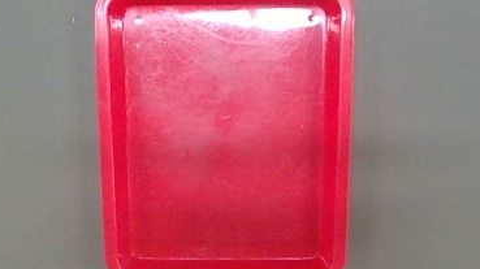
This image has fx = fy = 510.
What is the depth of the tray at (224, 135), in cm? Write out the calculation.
Actual size ≈ 26.5 cm
Opposite edges: (99, 133), (351, 133)
Apparent size = 351 − 99 = 252 px
Depth = focal length × actual size / apparent size = 510 × 26.5 / 252 = 53.6 cm
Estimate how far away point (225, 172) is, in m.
0.566
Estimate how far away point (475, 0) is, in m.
0.536
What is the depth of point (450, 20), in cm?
54.0
